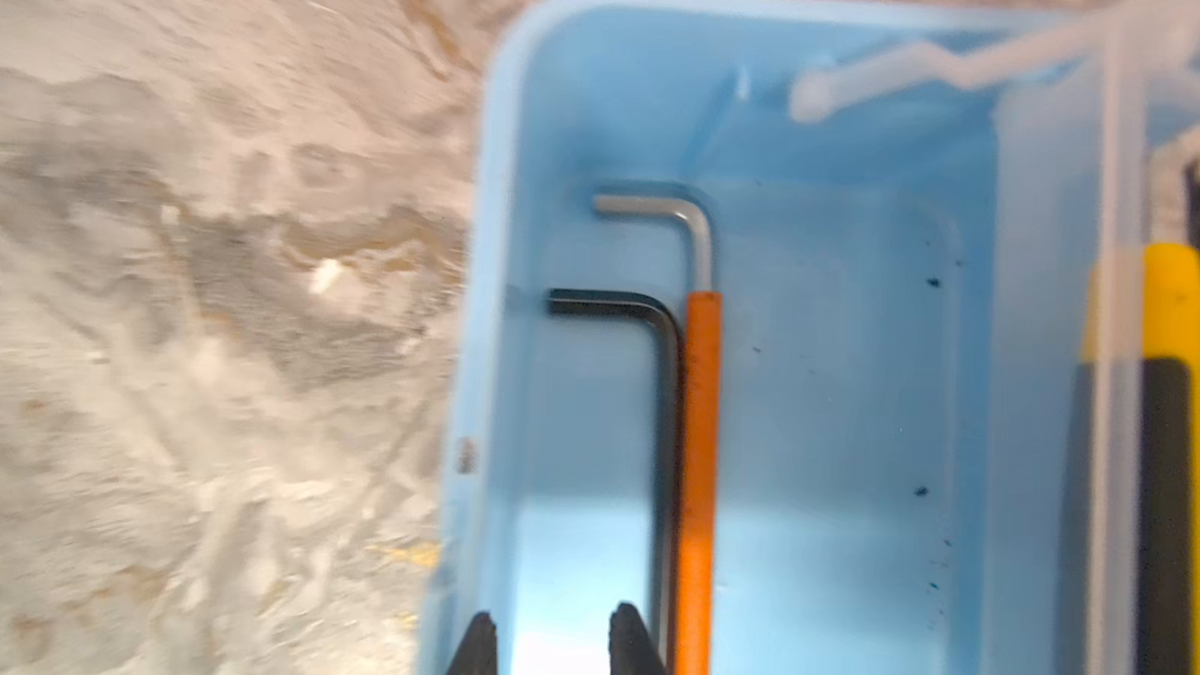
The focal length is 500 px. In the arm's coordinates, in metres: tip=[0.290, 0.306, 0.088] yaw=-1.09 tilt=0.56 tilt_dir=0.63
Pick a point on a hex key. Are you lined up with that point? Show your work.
Hex key: at (570, 302)
Where the gripper would land: (556, 536)
Gap right in the picture ≈ 0.004 m
Gap up in the picture ≈ 0.073 m
Picture right, in the arm's axes = (cos(yaw), sin(yaw)) = (cos(-1.09), sin(-1.09)) = (0.462, -0.887)
Picture up, in the arm's axes = (-sin(yaw), cos(yaw)) = (0.887, 0.462)
Move = gap right × picture right + gap up × picture up = 0.004 × (0.462, -0.887) + 0.073 × (0.887, 0.462) = (0.067, 0.030) m
Target = tip + move = (0.290, 0.306) + (0.067, 0.030) = (0.357, 0.336) m
Distance to move = √(0.067² + 0.030²) = 0.073 m
Lined up (within 0.02 m)? 0.073 ≥ 0.02, so no
